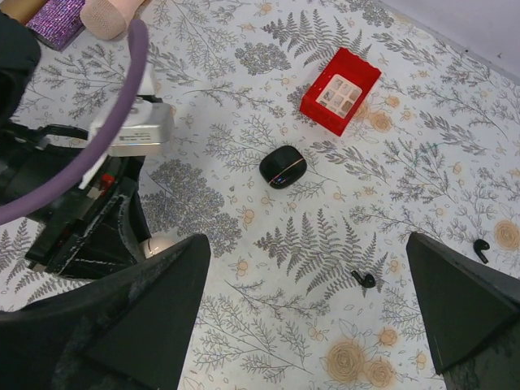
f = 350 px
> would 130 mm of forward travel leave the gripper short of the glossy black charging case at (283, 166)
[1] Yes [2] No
1
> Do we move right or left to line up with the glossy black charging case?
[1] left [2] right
1
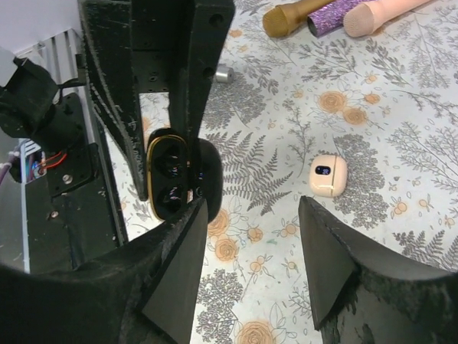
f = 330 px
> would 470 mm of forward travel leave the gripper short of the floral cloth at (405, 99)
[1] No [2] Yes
1
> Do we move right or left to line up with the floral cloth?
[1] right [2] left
1
